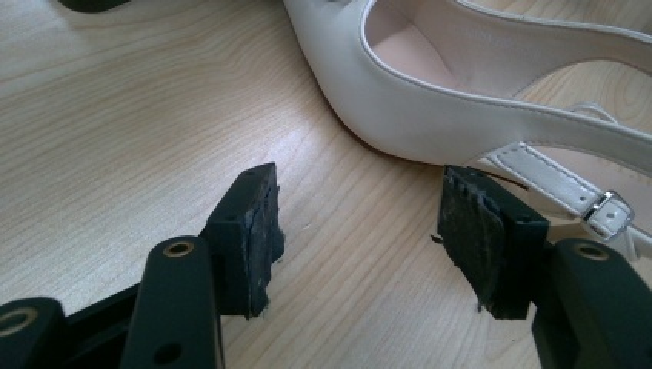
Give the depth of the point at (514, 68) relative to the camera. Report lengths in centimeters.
15.3 centimeters
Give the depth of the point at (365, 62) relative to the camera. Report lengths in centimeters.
13.4 centimeters
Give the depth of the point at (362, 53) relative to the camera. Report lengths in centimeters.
13.4 centimeters
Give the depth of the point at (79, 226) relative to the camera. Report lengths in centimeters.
11.6 centimeters
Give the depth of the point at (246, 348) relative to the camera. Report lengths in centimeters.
11.7 centimeters
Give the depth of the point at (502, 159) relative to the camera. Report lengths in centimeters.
9.8 centimeters
